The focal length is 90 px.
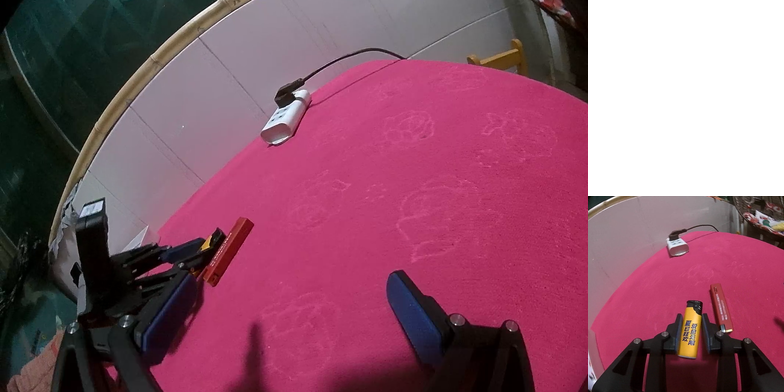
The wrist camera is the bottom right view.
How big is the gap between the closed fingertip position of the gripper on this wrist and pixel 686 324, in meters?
0.017

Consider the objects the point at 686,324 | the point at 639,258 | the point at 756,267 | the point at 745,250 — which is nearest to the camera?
the point at 686,324

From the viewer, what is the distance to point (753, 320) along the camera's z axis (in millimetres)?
106

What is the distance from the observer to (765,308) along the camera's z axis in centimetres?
11.0

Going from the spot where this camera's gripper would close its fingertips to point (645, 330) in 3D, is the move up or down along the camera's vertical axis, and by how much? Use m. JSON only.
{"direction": "down", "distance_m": 0.023}

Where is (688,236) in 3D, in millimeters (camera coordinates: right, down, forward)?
(10, -250, 352)

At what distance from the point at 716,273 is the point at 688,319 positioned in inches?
4.48

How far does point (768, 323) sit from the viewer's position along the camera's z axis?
94 millimetres

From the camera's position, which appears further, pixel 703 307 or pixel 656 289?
pixel 656 289

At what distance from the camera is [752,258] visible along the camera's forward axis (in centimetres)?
18.8

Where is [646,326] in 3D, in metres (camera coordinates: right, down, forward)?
(-0.067, 0.053, 0.138)

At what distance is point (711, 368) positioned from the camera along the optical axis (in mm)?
83

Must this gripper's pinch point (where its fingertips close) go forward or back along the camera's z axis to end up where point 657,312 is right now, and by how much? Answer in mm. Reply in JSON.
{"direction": "forward", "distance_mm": 20}

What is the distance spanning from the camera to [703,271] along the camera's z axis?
0.188 m

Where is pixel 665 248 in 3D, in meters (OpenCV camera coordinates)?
(-0.081, -0.174, 0.317)

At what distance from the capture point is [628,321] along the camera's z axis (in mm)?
150

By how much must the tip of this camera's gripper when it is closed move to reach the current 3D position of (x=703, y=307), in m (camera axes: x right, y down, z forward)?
(0.019, -0.016, 0.010)

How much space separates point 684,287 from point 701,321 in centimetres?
7.6

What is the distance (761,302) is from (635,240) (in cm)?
35.7

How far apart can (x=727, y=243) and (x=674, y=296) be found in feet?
0.801

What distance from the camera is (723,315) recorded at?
0.111 m

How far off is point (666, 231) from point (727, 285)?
0.318 m

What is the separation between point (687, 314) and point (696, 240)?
0.296 meters

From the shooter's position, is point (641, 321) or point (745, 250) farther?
point (745, 250)

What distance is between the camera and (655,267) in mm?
241

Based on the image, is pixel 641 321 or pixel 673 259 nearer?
pixel 641 321

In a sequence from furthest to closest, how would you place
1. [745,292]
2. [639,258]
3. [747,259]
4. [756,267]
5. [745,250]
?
[639,258]
[745,250]
[747,259]
[756,267]
[745,292]
